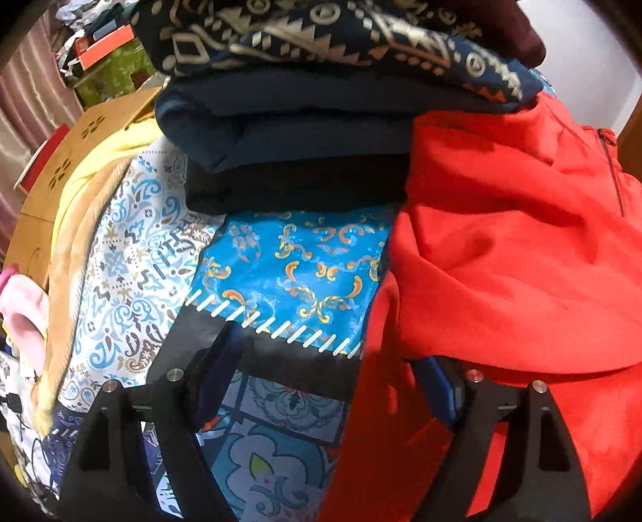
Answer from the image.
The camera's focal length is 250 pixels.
Tell me if the bright red fleece jacket near (x=525, y=257) is farther away than the spot at (x=455, y=225). Return a boolean.
false

How far does the bright red fleece jacket near (x=525, y=257) sit from the bed near (x=298, y=277) in cm?
14 cm

Work out how far the spot at (x=516, y=199) is from the camera's viewpoint. (in cm)
12 cm

For this image, determine the depth of the bed near (x=298, y=277). (in cm)
16 cm

Need depth of the spot at (x=401, y=152) from the camera. (in cm)
13 cm

What's the depth of the spot at (x=202, y=268) in this frame in cm?
16 cm

